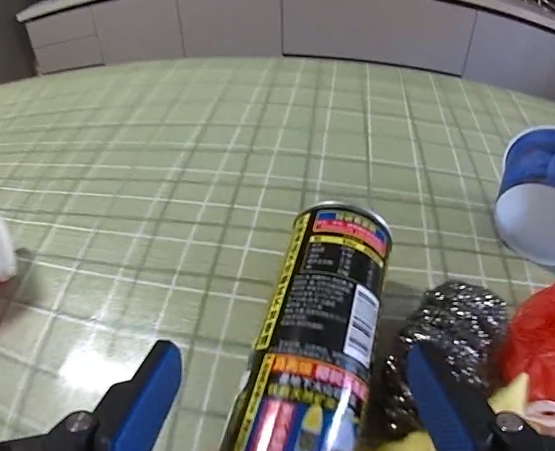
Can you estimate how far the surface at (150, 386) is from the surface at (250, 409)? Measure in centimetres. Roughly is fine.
Approximately 4 cm.
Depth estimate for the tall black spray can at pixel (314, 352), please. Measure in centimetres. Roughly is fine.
Approximately 12 cm.
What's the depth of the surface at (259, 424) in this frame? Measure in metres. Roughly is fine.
Approximately 0.11 m.
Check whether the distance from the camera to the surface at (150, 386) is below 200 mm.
Yes.
